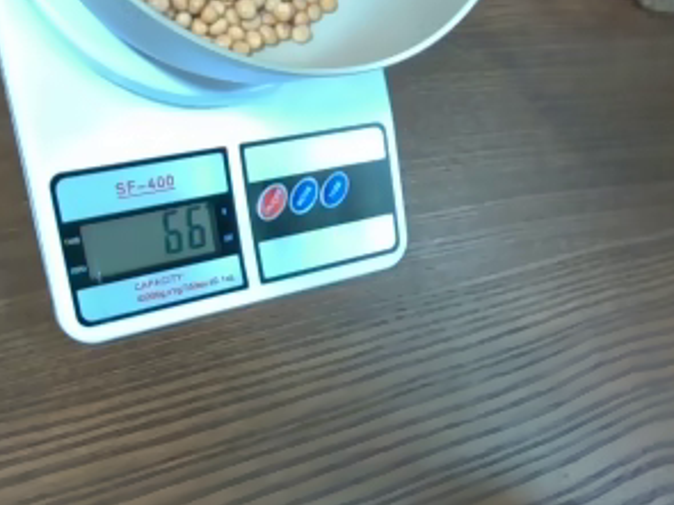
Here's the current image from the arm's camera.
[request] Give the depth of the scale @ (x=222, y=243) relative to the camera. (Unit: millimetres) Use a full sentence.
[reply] Relative to the camera, the scale @ (x=222, y=243) sits at a depth of 284 mm.
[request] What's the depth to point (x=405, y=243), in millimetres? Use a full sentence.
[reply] The distance from the camera to point (x=405, y=243) is 328 mm.
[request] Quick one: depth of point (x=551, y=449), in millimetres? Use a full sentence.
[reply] Relative to the camera, point (x=551, y=449) sits at a depth of 382 mm.
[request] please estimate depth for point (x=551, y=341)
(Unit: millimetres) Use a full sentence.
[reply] Along the camera's viewing axis, point (x=551, y=341) is 386 mm out.
